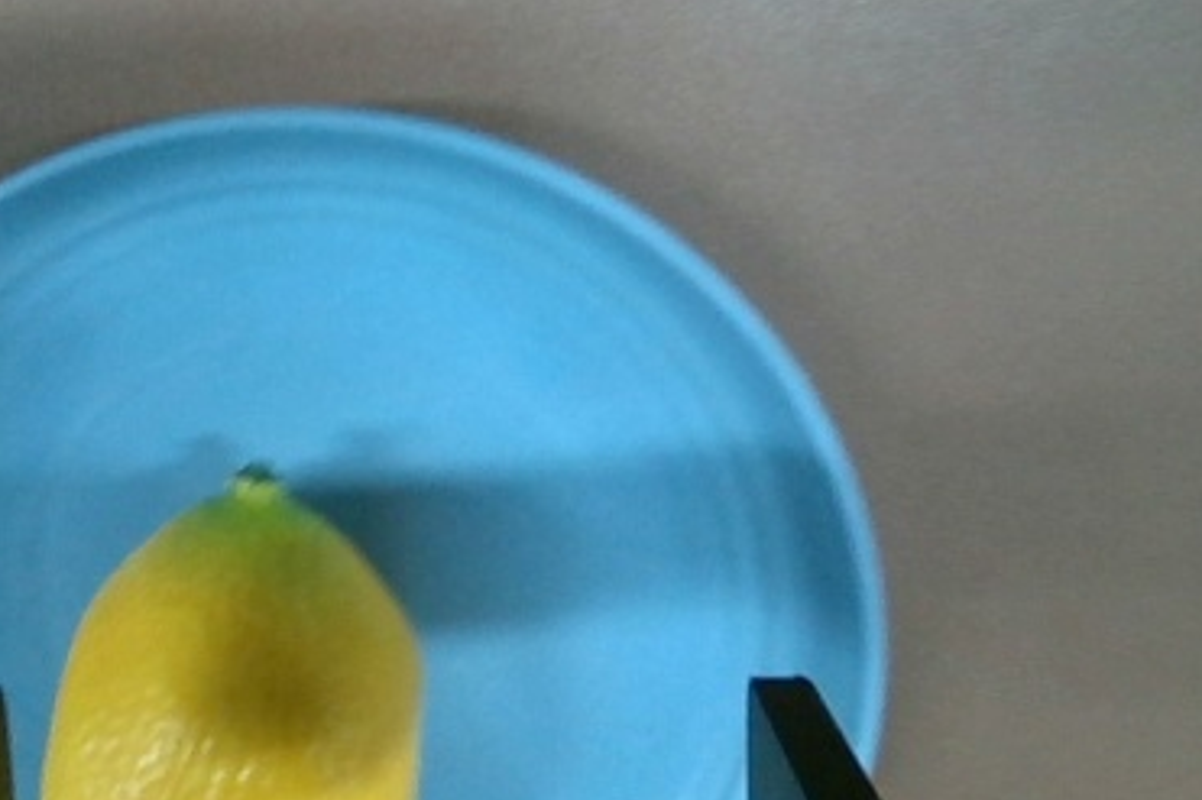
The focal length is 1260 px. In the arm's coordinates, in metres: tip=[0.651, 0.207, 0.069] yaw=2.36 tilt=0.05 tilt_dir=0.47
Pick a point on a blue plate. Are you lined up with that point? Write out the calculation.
Blue plate: at (555, 400)
Going straight down, the gripper lands at: (397, 580)
Gap right in the image ≈ 0.027 m
Gap up in the image ≈ 0.021 m
Image right, in the arm's axes = (cos(yaw), sin(yaw)) = (cos(2.36), sin(2.36)) = (-0.710, 0.704)
Image up, in the arm's axes = (-sin(yaw), cos(yaw)) = (-0.704, -0.710)
Move = gap right * image right + gap up * image up = 0.027 * (-0.710, 0.704) + 0.021 * (-0.704, -0.710) = (-0.034, 0.004) m
Goal = tip + move = (0.651, 0.207) + (-0.034, 0.004) = (0.617, 0.211) m
Distance to move = sqrt((-0.034)^2 + 0.004^2) = 0.034 m
Lined up (within 0.02 m)? 0.034 >= 0.02, so no
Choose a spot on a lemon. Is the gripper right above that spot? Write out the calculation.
Lemon: at (234, 753)
Going straight down, the gripper lands at: (397, 580)
Gap right in the image ≈ -0.021 m
Gap up in the image ≈ -0.013 m
Image right, in the arm's axes = (cos(yaw), sin(yaw)) = (cos(2.36), sin(2.36)) = (-0.710, 0.704)
Image up, in the arm's axes = (-sin(yaw), cos(yaw)) = (-0.704, -0.710)
Move = gap right * image right + gap up * image up = -0.021 * (-0.710, 0.704) + (-0.013) * (-0.704, -0.710) = (0.024, -0.006) m
Goal = tip + move = (0.651, 0.207) + (0.024, -0.006) = (0.675, 0.201) m
Distance to move = sqrt(0.024^2 + (-0.006)^2) = 0.025 m
Lined up (within 0.02 m)? 0.025 >= 0.02, so no
